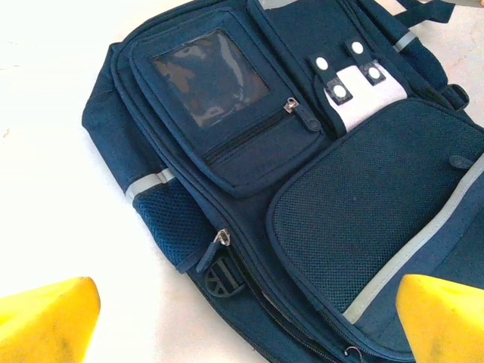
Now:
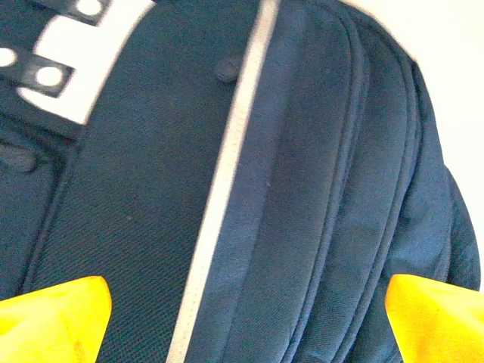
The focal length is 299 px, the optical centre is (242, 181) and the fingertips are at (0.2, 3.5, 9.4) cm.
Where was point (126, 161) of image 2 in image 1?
[366, 167]
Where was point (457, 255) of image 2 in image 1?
out of view
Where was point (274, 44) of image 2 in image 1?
out of view
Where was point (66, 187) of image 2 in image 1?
[326, 155]
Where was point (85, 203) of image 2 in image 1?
[334, 172]
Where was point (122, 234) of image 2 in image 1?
[349, 205]
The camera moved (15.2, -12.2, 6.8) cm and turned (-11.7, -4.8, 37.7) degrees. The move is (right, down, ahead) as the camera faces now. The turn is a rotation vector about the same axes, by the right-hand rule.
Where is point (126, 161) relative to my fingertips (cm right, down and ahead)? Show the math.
In image 1: (366, 167)
Lens distortion: small
With the camera's turn undone = (366, 167) rotated by (11.7, 4.8, -37.7) degrees = (344, 17)
Shift in x = 344 − 126 = 218 px
Pixels from centre = 344 − 242 = 102 px
Depth = (focal length × move right − pixels from centre × move ahead) ÷ shift = (299 × 15.2 − 102 × 6.8) ÷ 218 = (4544.8 − 693.6) ÷ 218 = 3851.2 ÷ 218 = 17.7 cm
Right of the camera = (x − centre x) × depth ÷ focal length = (126 − 242) × 17.7 ÷ 299 = -6.9 cm
Down from the camera = (y − centre y) × depth ÷ focal length = (161 − 181) × 17.7 ÷ 299 = -1.2 cm
From the fingertips = (right, down, depth) − fingertips = (-6.9, -1.2, 17.7) − (0.2, 3.5, 9.4) = (-7.1, -4.7, 8.3) cm
Between the fingers? no
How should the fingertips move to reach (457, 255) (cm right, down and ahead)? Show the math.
In image 1: out of view, so can't triangulate
Estimated depth ≈ 18.2 cm
Right of the camera ≈ 13.3 cm
Down from the camera ≈ 4.6 cm
From the fingertips = (right, down, depth) − fingertips = (13.3, 4.6, 18.2) − (0.2, 3.5, 9.4) = (13.1, 1.1, 8.8) cm
Between the fingers? no
